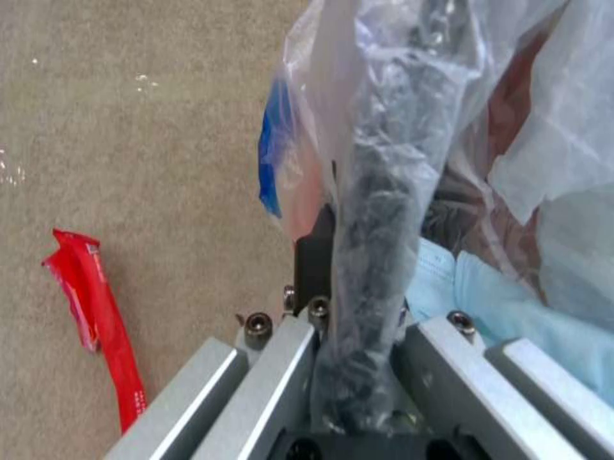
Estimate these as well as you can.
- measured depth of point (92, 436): 38.6 centimeters
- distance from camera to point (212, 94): 54.0 centimeters
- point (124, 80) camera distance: 52.3 centimeters
